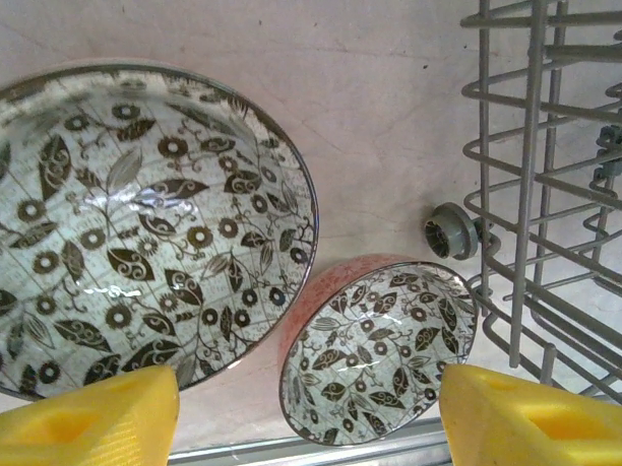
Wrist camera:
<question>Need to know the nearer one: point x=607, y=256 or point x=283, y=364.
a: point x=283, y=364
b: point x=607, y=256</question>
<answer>a</answer>
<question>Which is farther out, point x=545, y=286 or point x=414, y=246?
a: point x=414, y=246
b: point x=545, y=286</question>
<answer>b</answer>
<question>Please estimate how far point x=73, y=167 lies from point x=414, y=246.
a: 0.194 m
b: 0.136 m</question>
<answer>a</answer>
